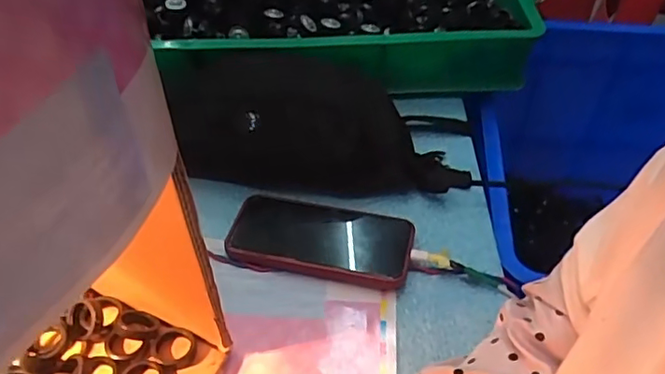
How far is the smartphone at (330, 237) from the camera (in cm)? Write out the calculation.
Edges: (230, 228), (411, 260)
Real size across the line of sight ≈ 16.7 cm
Apparent size = sqrt((411 - 230)^2 + (260 - 228)^2) = 184 px
Focal length ≈ 580 px
Distance = focal length * real size / apparent size = 580 * 16.7 / 184 = 52.6 cm
